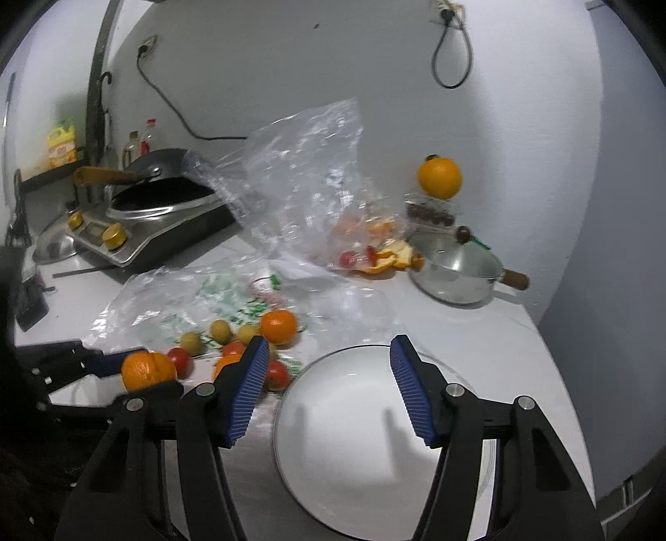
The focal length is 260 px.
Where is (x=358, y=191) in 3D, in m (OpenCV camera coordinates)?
(0.046, -0.127, 0.390)

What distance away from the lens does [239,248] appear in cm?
45.8

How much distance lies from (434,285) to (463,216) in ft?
1.146

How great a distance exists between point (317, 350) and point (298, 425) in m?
0.104

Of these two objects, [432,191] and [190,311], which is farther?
[432,191]

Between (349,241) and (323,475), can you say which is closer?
(323,475)

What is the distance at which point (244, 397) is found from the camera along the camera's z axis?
77mm

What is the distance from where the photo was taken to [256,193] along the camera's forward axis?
0.376 m

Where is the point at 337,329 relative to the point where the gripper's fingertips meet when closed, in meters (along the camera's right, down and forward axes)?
(0.009, 0.029, 0.157)

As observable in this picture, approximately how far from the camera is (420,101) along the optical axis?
49.3 cm

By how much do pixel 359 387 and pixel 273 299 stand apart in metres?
0.150

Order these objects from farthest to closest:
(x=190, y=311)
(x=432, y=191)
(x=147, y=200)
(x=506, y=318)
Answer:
1. (x=432, y=191)
2. (x=147, y=200)
3. (x=506, y=318)
4. (x=190, y=311)

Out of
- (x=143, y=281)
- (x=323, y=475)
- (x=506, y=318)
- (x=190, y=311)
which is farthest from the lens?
(x=506, y=318)

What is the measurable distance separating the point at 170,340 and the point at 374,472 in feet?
0.799

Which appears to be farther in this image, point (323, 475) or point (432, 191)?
point (432, 191)

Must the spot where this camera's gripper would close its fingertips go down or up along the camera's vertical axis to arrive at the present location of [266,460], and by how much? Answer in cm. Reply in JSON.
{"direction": "down", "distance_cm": 10.9}

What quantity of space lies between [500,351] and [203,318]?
1.279 feet

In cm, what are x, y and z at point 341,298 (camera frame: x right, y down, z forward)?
(1.6, 3.2, 31.6)

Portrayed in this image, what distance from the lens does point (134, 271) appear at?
0.965 feet

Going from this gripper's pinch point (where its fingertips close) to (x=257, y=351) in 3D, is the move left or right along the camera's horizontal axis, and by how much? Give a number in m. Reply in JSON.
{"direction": "left", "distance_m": 0.032}

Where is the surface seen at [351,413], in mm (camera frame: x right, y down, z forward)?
(19, 122, 196)

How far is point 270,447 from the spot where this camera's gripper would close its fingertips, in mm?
120

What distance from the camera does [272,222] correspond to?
1.343 feet

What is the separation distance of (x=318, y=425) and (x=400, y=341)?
0.412 feet

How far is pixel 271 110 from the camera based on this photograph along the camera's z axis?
1.883ft

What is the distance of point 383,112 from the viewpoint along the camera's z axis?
1.731 ft

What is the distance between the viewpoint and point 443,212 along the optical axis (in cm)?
49.9
